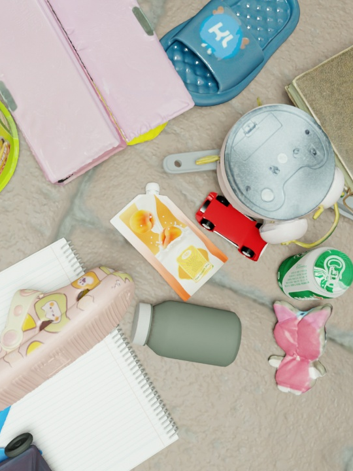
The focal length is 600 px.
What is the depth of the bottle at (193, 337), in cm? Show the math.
Endpoints: (133, 321), (241, 341)
Actual span: about 11.5 cm
Span in pixels = sqrt((241 - 133)^2 + (341 - 321)^2) = 110 px
Depth = focal length * actual span / span in pixels = 600 * 11.5 / 110 = 62.7 cm
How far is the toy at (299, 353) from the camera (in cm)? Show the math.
Endpoints: (303, 311), (295, 394)
Actual span: about 9.2 cm
Span in pixels = sqrt((303 - 295)^2 + (394 - 311)^2) = 83 px
Depth = focal length * actual span / span in pixels = 600 * 9.2 / 83 = 66.5 cm
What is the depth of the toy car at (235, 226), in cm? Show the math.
Endpoints: (202, 203), (265, 247)
Actual span: about 8.6 cm
Span in pixels = sqrt((265 - 202)^2 + (247 - 203)^2) = 77 px
Depth = focal length * actual span / span in pixels = 600 * 8.6 / 77 = 67.0 cm
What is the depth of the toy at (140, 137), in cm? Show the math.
Endpoints: (94, 86), (166, 125)
Actual span: about 9.1 cm
Span in pixels = sqrt((166 - 94)^2 + (125 - 86)^2) = 82 px
Depth = focal length * actual span / span in pixels = 600 * 9.1 / 82 = 66.6 cm
